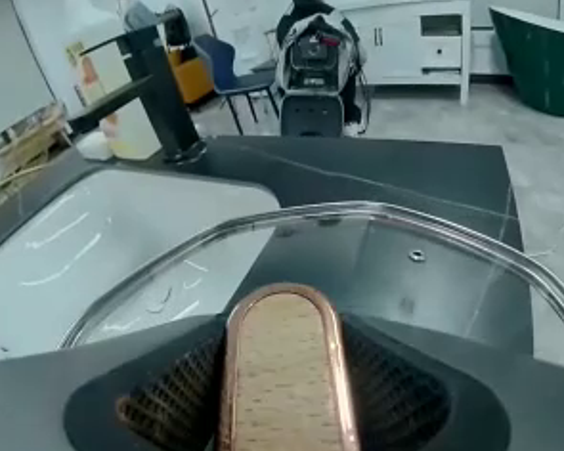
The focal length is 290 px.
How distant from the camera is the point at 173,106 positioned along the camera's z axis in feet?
1.143

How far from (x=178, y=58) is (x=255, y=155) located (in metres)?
3.242

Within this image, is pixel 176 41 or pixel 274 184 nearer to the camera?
pixel 274 184

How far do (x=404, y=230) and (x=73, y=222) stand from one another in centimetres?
46.1

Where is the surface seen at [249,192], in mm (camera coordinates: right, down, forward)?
(-34, -35, 300)

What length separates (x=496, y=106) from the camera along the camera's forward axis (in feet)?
5.357

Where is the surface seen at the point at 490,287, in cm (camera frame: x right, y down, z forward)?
(13.1, 4.4, 16.1)

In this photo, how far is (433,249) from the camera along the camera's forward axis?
0.634 feet

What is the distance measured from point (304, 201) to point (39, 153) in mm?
4269

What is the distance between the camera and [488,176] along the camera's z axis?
222 millimetres

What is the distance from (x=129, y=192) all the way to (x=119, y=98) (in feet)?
0.528

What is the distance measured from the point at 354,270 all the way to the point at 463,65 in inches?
83.36

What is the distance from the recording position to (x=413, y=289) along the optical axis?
0.178m

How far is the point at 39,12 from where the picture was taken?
8.755ft

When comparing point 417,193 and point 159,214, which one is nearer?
point 417,193

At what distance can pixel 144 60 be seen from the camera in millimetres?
294

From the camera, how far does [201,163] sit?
14.53 inches

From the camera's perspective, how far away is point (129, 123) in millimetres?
376

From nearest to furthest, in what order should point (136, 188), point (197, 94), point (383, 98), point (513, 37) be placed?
point (136, 188) < point (513, 37) < point (383, 98) < point (197, 94)

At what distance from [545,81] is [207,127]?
267.4 cm

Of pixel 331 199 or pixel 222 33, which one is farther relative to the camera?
pixel 222 33

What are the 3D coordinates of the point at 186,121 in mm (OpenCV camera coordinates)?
(-134, -142, 374)

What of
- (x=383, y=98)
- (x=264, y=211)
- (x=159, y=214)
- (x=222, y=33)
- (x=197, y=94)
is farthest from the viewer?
(x=197, y=94)
